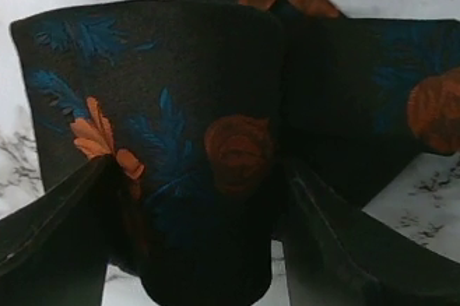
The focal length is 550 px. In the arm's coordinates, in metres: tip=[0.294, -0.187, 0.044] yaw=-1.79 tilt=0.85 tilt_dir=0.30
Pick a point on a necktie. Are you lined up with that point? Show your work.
Necktie: pixel (200, 91)
Going straight down, the gripper lands at: (194, 170)
Error right in the picture ≈ 0.012 m
Error up in the picture ≈ 0.024 m
Picture right, in the arm's axes = (cos(yaw), sin(yaw)) = (cos(-1.79), sin(-1.79)) = (-0.217, -0.976)
Picture up, in the arm's axes = (-sin(yaw), cos(yaw)) = (0.976, -0.217)
Move = error right × picture right + error up × picture up = 0.012 × (-0.217, -0.976) + 0.024 × (0.976, -0.217) = (0.021, -0.017) m
Target = tip + move = (0.294, -0.187) + (0.021, -0.017) = (0.315, -0.204) m
Length of the move = √(0.021² + (-0.017)²) = 0.027 m
Lined up (within 0.02 m)? 0.027 ≥ 0.02, so no
